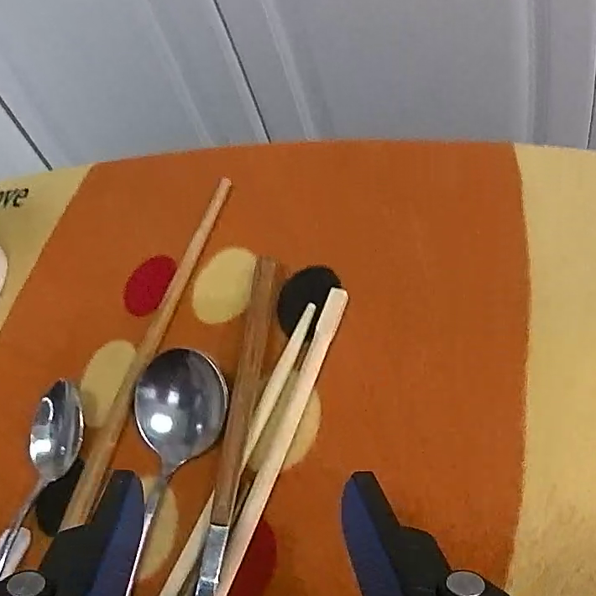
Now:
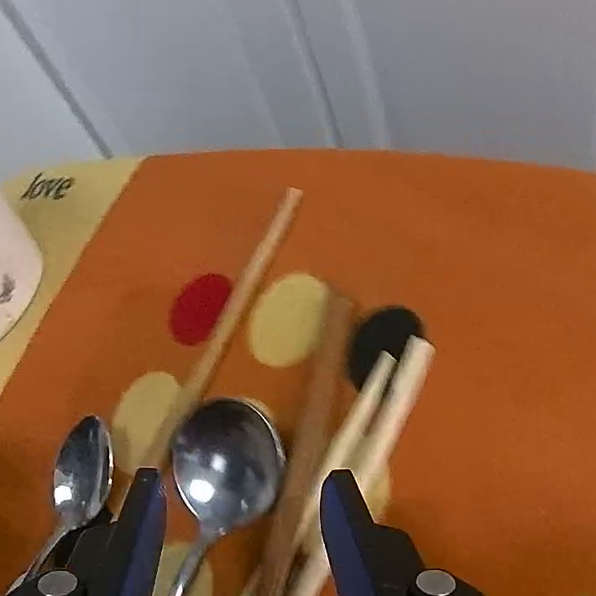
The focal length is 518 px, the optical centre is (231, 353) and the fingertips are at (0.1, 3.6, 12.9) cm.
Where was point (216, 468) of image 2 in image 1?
[170, 402]
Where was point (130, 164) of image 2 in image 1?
[80, 171]
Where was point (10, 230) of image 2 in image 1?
out of view
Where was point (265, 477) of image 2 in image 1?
[213, 410]
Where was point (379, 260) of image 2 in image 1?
[300, 231]
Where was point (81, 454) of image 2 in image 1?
[54, 415]
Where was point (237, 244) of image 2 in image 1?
[178, 230]
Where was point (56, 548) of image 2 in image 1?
[37, 500]
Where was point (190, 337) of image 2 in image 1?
[142, 310]
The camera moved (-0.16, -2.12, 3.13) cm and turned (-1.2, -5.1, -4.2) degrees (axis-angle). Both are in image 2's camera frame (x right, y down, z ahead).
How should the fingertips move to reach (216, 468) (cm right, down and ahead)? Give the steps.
Match in image 1: (170, 402)
Lens distortion: small
With the camera's turn undone = (170, 402) rotated by (1.2, 5.1, 4.2) degrees = (213, 388)
Disparity in y = 388 - 468 = -80 px
Pixels from centre = 388 - 353 = 35 px
Depth = (focal length · move down - pixels from centre · move ahead) / disparity = (518 · (-2.12) - 35 · 3.13) / (-80) = (-1098.16 - 109.55) / (-80) = -1207.71 / (-80) = 15.1 cm
Right of the camera = (x - centre x) · depth / focal length = (216 - 231) · 15.1 / 518 = -0.4 cm
Down from the camera = (y - centre y) · depth / focal length = (468 - 353) · 15.1 / 518 = 3.4 cm
Offset = (right, down, depth) - fingertips = (-0.4, 3.4, 15.1) - (0.1, 3.6, 12.9) = (-0.5, -0.2, 2.2) cm
Would the fingertips close on that exact spot? no
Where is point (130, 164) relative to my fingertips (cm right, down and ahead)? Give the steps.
Match in image 1: (80, 171)
Lens distortion: too large to triangulate
Depth ≈ 30.5 cm
Right of the camera ≈ -6.3 cm
Down from the camera ≈ -11.9 cm
Offset = (right, down, depth) - fingertips = (-6.3, -11.9, 30.5) - (0.1, 3.6, 12.9) = (-6.4, -15.5, 17.6) cm
Would the fingertips close on that exact spot? no
